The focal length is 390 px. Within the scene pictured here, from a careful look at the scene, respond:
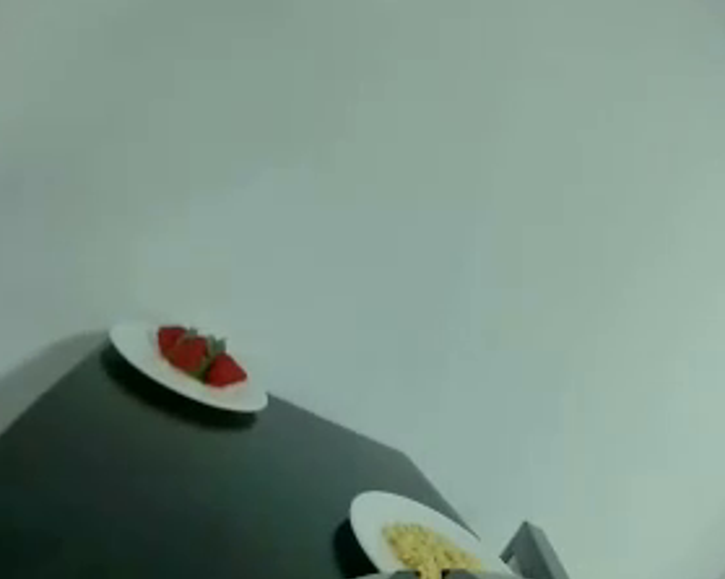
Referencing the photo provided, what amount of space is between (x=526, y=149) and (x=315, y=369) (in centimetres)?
38.5

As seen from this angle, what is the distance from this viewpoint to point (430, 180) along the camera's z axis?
45.7 centimetres

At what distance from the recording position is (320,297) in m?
0.44

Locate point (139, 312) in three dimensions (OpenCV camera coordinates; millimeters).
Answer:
(-225, 16, 385)

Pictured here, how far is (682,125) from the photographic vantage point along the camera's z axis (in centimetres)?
57.2

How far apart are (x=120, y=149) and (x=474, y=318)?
0.43 meters

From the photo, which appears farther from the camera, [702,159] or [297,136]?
[702,159]

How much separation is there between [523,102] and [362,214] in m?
0.26

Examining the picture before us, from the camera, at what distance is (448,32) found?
1.445 ft

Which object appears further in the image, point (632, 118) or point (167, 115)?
point (632, 118)

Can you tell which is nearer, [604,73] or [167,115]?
[167,115]

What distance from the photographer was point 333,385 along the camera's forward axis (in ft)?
1.50

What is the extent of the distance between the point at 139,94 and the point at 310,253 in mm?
231

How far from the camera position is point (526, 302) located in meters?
0.52

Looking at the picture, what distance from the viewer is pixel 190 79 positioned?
373 mm

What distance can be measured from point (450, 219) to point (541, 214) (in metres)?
0.14

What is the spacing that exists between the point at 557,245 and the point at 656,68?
0.39 meters

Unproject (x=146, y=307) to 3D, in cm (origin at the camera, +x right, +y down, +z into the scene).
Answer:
(-21.7, 1.1, 38.7)

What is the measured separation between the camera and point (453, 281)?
483mm

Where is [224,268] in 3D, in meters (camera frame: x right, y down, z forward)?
(-0.139, -0.023, 0.406)

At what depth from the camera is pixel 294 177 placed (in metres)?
0.42
